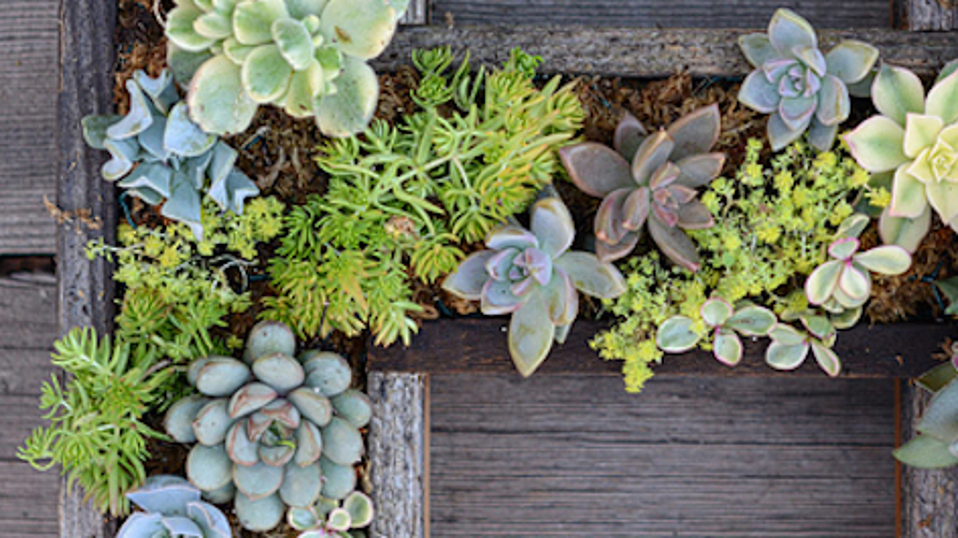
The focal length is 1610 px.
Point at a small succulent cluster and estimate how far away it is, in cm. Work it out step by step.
Location: (281, 33)
Endpoints: (167, 37), (396, 27)
Span in the image = √((396 − 167)² + (37 − 27)²) = 229 px
Real span ≈ 6.8 cm
Depth = focal length × real span ÷ span in the image = 1610 × 6.8 ÷ 229 = 47.8 cm
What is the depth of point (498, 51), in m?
0.509
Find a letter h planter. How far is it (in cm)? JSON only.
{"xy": [90, 303], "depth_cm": 50.5}
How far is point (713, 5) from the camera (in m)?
0.594
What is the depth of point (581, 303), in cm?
51.2
